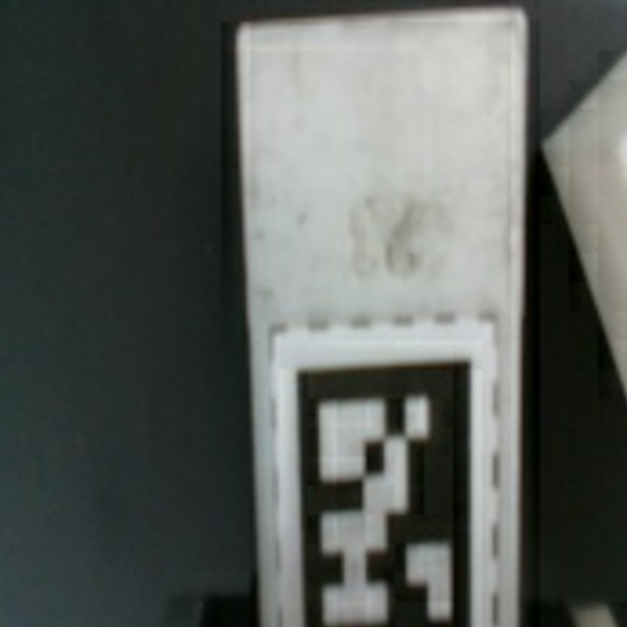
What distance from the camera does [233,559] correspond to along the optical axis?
0.330 ft

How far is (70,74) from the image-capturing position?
96 millimetres

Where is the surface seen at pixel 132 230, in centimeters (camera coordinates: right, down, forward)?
(-3.0, -0.8, 9.8)

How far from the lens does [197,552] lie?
0.101 meters

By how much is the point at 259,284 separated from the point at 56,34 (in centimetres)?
5.7

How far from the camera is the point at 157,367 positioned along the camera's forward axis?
99mm

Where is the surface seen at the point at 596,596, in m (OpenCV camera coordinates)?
(0.048, 0.027, 0.095)

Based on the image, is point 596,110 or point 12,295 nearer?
point 596,110

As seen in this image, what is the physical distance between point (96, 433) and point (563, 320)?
0.080 m

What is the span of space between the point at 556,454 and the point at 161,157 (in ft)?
0.233

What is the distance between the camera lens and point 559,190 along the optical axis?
0.088 m

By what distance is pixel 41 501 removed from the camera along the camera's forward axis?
104mm

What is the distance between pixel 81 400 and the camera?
0.332 ft

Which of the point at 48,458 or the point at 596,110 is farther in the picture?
the point at 48,458

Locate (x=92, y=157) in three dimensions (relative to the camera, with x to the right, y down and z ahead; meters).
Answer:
(-0.036, -0.014, 0.097)

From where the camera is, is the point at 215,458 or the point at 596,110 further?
the point at 215,458

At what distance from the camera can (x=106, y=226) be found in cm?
9.8

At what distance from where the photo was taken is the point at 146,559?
0.102 meters

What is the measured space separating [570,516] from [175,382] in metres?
0.068
